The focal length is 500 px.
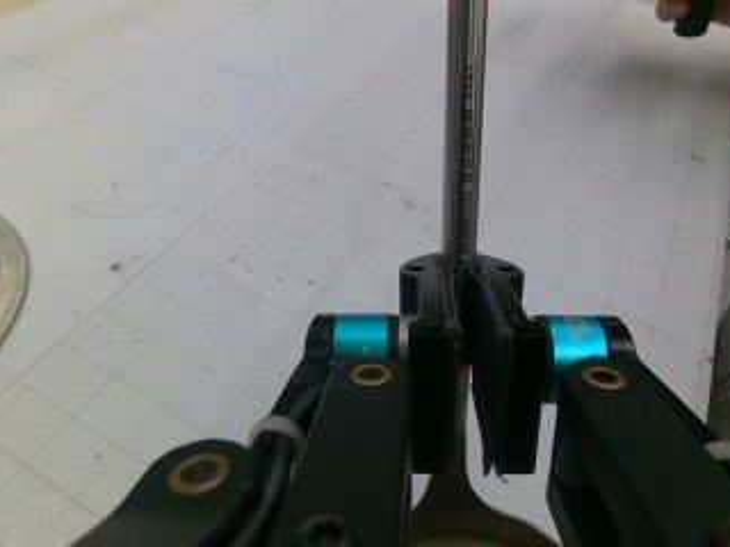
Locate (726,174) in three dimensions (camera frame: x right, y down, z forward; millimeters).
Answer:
(230, -63, 295)

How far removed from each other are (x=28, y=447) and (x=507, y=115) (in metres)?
0.308

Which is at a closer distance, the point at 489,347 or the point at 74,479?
the point at 489,347

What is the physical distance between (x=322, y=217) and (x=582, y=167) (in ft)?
0.537

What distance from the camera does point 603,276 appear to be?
0.240 metres

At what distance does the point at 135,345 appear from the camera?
0.696 ft

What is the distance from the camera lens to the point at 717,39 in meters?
0.414

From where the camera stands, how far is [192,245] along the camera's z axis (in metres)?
0.247

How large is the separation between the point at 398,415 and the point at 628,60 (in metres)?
0.429

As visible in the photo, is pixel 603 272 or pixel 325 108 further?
pixel 325 108

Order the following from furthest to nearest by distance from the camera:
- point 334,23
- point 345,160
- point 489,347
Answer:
1. point 334,23
2. point 345,160
3. point 489,347

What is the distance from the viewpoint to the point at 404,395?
0.066 metres

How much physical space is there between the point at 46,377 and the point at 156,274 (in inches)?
2.31

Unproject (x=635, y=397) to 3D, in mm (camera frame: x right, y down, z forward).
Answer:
(36, 17, 63)

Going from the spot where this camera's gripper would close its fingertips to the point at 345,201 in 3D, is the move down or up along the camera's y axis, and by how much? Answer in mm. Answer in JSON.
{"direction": "up", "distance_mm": 46}

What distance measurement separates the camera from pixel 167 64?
1.152ft

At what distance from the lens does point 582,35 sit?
1.338 feet

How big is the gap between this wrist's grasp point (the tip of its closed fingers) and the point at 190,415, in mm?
126

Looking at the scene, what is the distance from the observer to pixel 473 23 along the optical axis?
0.303 ft

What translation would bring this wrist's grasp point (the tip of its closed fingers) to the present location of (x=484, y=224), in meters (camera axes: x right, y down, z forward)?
(0.045, -0.034, 0.149)

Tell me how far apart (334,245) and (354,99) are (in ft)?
0.432

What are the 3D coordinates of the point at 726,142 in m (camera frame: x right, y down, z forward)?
(0.248, -0.090, 0.317)

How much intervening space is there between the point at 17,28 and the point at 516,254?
384 mm

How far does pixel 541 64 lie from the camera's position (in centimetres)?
37.2

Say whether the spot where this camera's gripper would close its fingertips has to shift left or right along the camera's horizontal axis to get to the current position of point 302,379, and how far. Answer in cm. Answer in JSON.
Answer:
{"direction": "left", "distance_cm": 2.9}

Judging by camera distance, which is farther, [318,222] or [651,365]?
[318,222]

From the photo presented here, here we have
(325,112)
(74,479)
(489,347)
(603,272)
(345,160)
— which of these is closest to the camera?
(489,347)
